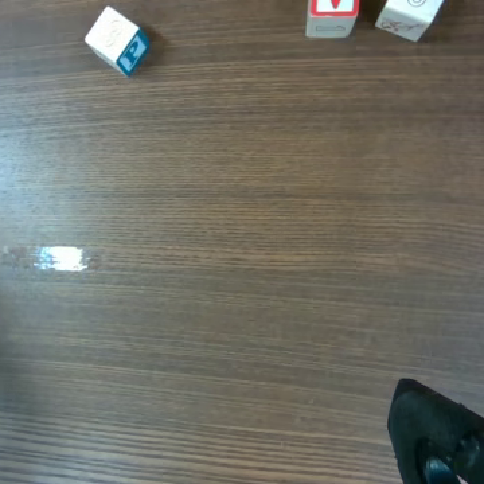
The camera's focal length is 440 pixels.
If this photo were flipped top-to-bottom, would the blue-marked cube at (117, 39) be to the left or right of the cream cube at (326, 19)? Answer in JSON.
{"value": "left"}
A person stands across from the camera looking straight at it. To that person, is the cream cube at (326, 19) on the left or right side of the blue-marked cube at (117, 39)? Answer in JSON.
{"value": "left"}
